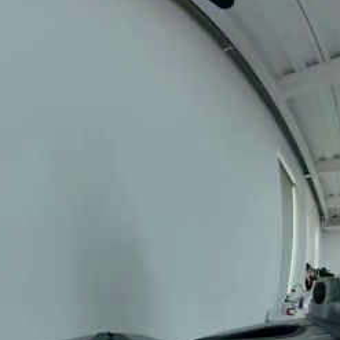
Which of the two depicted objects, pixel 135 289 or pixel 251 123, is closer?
pixel 135 289

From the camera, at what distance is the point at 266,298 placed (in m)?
1.348

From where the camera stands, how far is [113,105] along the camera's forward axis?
687 millimetres

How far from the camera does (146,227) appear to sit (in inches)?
25.35

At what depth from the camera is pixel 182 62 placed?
1150 millimetres

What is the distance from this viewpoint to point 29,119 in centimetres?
46.0

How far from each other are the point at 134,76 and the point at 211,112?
1.746ft

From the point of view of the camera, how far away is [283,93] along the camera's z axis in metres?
2.067

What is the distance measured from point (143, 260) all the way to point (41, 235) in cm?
32.8

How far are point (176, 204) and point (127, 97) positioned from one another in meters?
0.425

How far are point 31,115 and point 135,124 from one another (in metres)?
0.351

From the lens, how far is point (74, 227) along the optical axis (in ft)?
1.520

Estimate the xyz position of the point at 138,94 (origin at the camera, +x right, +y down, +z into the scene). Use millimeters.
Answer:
(-108, -286, 798)

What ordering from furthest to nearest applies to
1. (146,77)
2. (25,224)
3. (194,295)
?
(146,77) → (194,295) → (25,224)

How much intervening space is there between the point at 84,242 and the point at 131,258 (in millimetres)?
162

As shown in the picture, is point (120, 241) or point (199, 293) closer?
point (120, 241)

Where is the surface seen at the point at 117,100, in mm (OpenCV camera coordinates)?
(-166, -244, 710)

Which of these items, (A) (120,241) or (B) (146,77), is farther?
(B) (146,77)

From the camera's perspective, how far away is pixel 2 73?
1.430ft

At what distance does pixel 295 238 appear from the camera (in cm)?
296.3

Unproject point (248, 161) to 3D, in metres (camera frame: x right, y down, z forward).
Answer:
(0.523, -0.068, 1.458)

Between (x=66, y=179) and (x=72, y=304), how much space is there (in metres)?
0.323

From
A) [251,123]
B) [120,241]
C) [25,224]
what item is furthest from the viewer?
[251,123]
